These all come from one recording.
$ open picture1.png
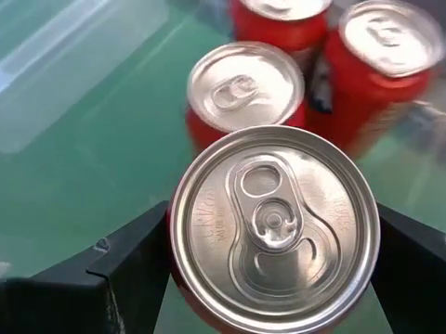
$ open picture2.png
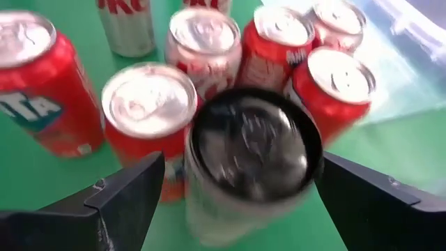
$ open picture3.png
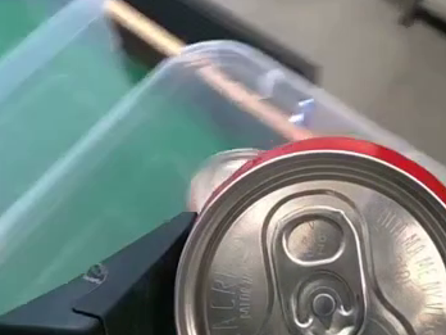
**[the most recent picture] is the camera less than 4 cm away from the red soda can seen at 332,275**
no

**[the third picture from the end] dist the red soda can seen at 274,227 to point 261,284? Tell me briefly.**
Looks like 1.6 cm.

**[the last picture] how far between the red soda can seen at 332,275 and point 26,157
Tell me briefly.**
~38.5 cm

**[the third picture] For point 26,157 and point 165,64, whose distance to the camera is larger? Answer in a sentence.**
Point 26,157 sits farther back.

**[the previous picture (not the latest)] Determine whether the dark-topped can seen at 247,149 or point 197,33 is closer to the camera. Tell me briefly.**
The dark-topped can seen at 247,149, I think.

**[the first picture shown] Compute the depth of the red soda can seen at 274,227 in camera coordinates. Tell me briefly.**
8.6 cm.

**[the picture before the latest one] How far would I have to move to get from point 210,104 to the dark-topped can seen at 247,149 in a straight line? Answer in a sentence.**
I get 2.7 cm.

